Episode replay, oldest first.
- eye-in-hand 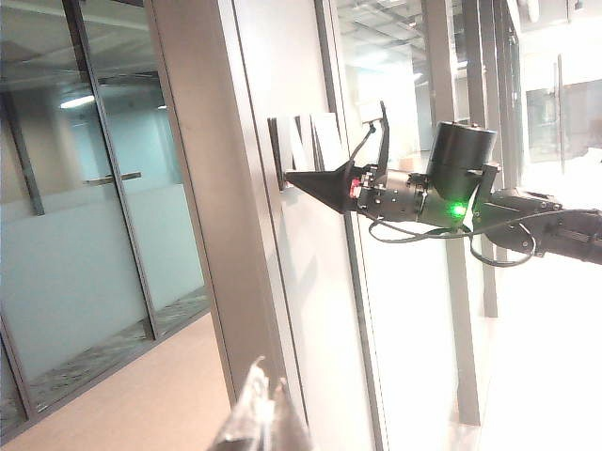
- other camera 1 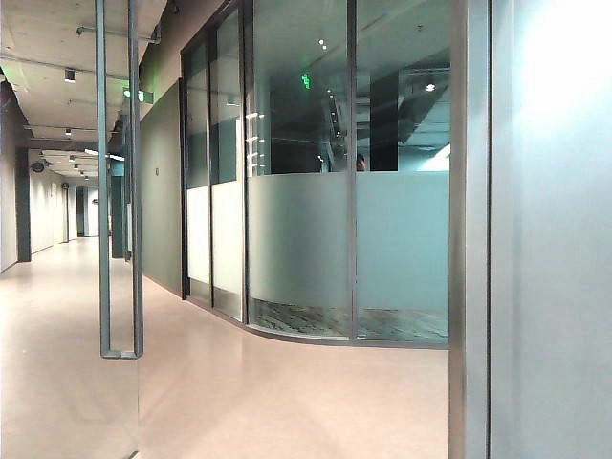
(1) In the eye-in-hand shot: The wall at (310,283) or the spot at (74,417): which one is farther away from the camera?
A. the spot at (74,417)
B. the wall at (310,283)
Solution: A
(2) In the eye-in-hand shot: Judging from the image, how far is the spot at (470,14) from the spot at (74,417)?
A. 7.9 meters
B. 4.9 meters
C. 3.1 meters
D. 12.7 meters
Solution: C
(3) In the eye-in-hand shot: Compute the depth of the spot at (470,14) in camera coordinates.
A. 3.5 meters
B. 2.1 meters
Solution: B
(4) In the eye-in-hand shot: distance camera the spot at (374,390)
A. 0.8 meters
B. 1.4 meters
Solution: A
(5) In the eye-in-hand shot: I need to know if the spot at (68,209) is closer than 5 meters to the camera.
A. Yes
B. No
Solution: A
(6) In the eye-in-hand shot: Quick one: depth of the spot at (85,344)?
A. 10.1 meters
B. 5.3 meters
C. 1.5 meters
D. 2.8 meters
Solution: D
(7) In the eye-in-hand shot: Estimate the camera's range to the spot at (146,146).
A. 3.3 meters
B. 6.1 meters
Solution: A
